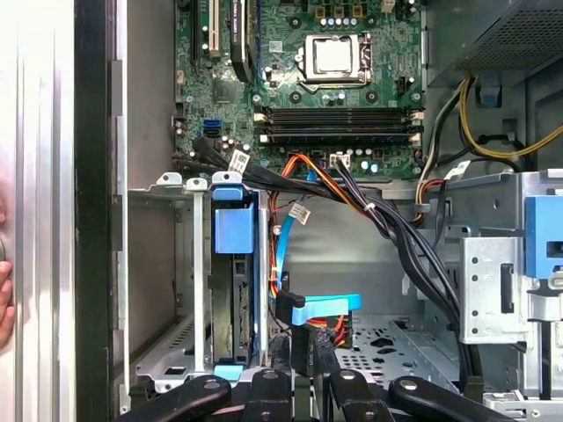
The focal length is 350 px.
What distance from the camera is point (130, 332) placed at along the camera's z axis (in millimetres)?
232

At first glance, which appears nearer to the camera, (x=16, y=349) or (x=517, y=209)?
(x=517, y=209)

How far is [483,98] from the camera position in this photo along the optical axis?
34.8 centimetres

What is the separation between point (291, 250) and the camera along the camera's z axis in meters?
0.360

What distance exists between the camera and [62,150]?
0.368 m

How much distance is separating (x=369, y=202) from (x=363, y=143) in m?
0.078

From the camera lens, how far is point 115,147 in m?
0.194

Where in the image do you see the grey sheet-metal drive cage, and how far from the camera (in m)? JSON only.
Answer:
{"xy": [166, 352], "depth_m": 0.242}

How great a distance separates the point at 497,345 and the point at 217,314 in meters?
0.176

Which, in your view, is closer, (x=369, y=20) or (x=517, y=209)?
(x=517, y=209)

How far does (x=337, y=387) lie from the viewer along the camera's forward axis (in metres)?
0.107

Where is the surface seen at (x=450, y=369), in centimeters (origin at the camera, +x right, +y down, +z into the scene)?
(12.5, 11.4, 25.4)

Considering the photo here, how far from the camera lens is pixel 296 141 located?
328 millimetres

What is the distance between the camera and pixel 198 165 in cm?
29.2

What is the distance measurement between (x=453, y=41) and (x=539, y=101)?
0.113 meters

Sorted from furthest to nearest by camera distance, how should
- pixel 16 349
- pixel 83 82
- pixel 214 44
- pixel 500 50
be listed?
pixel 16 349
pixel 214 44
pixel 500 50
pixel 83 82

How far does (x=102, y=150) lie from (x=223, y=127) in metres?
0.168

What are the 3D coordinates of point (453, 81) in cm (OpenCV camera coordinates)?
(16.7, -13.0, 33.4)
